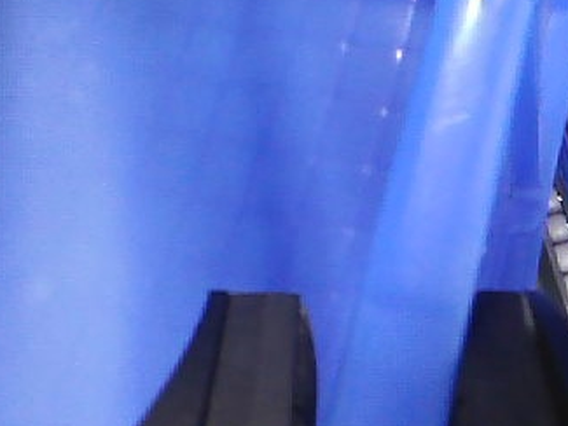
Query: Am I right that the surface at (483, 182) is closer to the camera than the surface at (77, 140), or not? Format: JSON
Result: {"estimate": true}
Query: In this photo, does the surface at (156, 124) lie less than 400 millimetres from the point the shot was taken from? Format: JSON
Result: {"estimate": true}
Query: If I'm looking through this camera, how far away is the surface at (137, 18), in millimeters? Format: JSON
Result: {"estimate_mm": 327}
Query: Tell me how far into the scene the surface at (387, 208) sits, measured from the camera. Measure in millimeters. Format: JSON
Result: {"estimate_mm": 120}
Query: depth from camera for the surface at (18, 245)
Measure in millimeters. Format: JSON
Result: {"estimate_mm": 315}
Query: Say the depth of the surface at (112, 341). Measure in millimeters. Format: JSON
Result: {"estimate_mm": 295}
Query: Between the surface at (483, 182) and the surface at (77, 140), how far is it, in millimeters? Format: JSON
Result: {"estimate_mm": 228}
